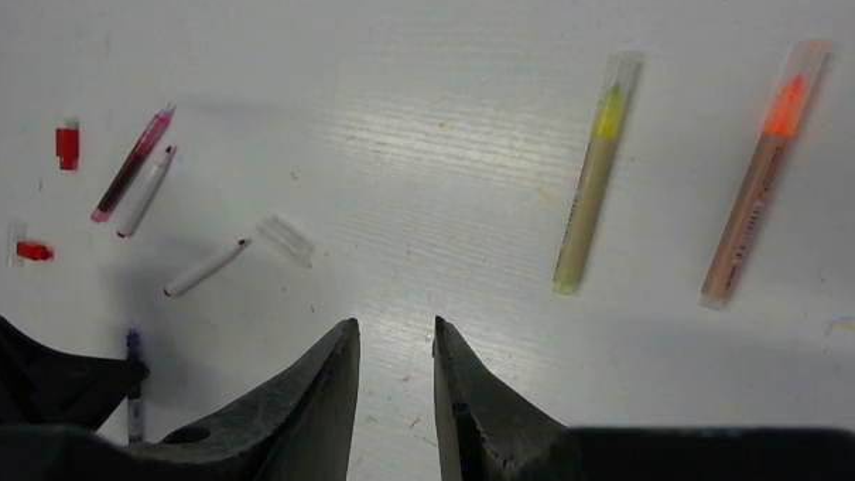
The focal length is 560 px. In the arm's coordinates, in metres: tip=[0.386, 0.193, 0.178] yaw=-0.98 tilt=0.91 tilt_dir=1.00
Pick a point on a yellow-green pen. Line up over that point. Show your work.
Yellow-green pen: at (623, 65)
Where the gripper would land: (549, 282)
Gap right in the picture ≈ 0.036 m
Gap up in the picture ≈ 0.107 m
Picture right, in the arm's axes = (cos(yaw), sin(yaw)) = (cos(-0.98), sin(-0.98)) = (0.557, -0.830)
Picture up, in the arm's axes = (-sin(yaw), cos(yaw)) = (0.830, 0.557)
Move = gap right · picture right + gap up · picture up = 0.036 · (0.557, -0.830) + 0.107 · (0.830, 0.557) = (0.109, 0.030) m
Goal = tip + move = (0.386, 0.193) + (0.109, 0.030) = (0.495, 0.223) m
Distance to move = √(0.109² + 0.030²) = 0.113 m
Lined up already (within 0.02 m)? 0.113 ≥ 0.02, so no
